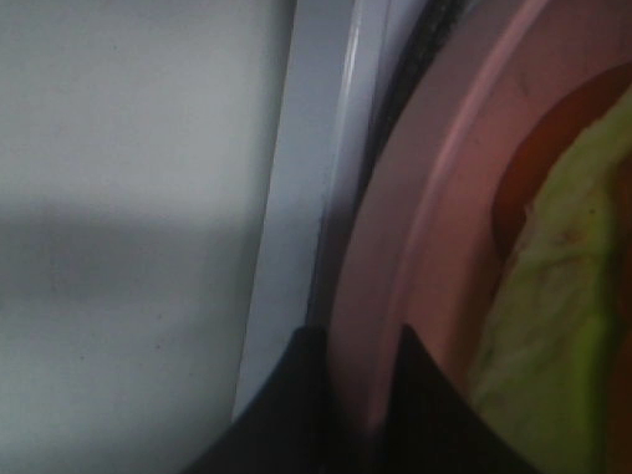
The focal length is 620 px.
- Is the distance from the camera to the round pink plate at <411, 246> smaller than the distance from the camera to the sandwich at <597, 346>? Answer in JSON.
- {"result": true}
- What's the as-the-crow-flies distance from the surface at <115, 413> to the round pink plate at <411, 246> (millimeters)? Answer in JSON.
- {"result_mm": 112}
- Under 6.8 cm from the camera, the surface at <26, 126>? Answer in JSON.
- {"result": false}
